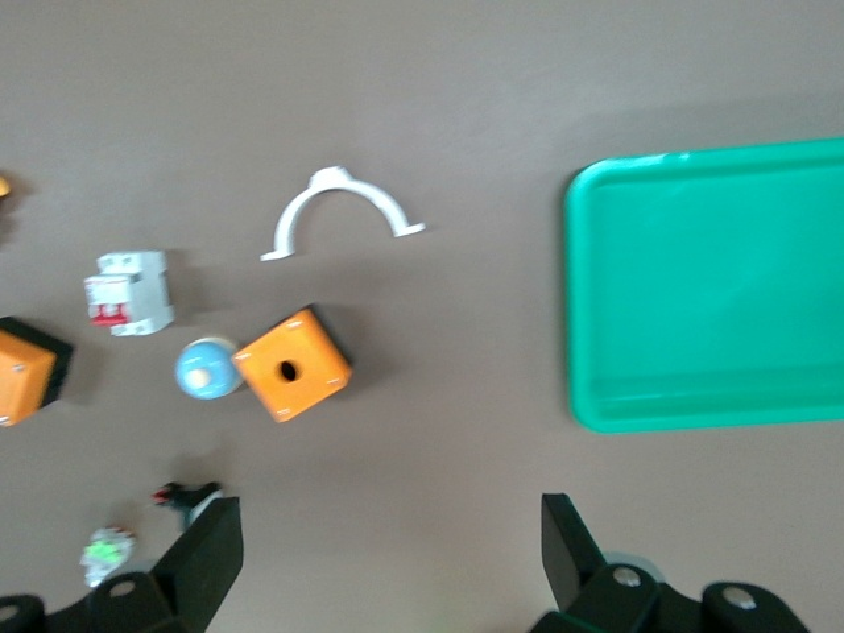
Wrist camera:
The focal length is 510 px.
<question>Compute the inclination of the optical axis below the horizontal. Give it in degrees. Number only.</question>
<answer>75</answer>
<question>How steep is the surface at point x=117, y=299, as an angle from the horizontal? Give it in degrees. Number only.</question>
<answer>2</answer>
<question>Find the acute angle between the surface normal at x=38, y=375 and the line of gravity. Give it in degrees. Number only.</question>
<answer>85</answer>
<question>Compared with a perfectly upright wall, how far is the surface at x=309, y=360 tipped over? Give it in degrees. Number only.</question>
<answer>89</answer>
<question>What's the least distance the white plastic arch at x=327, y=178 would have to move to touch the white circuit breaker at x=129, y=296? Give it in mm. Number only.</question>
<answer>102</answer>
